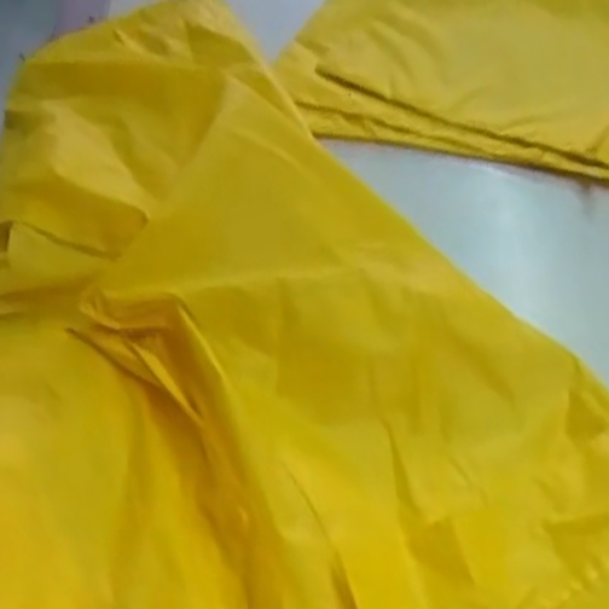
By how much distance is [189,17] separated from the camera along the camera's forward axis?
2.668ft

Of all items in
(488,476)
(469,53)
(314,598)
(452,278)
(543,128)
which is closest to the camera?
(314,598)

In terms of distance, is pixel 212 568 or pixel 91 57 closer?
pixel 212 568

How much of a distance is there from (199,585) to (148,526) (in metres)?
0.048

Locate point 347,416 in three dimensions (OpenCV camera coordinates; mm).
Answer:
(25, 64, 551)

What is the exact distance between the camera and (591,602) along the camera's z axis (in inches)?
18.25

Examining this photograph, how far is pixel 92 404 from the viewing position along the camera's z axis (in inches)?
21.74

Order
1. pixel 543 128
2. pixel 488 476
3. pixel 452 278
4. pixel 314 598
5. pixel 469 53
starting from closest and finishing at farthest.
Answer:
pixel 314 598 → pixel 488 476 → pixel 452 278 → pixel 543 128 → pixel 469 53

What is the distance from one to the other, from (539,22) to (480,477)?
1.720 ft

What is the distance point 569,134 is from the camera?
0.748m

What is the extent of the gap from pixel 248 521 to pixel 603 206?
0.372m

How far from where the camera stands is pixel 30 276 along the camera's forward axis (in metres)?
0.613

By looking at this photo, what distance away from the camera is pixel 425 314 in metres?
0.565

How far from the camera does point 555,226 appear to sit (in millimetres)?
700

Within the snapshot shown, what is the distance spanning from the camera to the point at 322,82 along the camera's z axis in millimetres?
786

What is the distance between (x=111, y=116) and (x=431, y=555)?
1.444 ft

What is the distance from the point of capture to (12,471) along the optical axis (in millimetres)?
510

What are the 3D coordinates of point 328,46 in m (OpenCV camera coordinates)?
(0.020, -0.214, 0.804)

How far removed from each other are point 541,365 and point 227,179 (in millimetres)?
232

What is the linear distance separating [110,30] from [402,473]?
1.642 ft

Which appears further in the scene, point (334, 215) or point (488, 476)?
point (334, 215)

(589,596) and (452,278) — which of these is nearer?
(589,596)

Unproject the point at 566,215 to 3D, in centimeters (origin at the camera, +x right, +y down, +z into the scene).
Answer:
(19.2, -6.5, 70.1)
